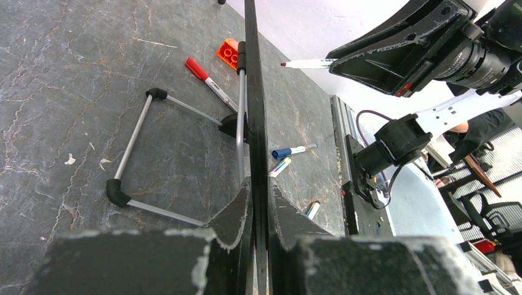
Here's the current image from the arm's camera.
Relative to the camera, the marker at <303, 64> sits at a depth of 0.279 meters.
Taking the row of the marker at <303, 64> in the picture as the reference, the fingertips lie below it.
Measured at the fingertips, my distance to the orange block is 0.387 meters.
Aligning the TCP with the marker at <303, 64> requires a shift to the right.
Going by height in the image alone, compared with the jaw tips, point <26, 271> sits lower.
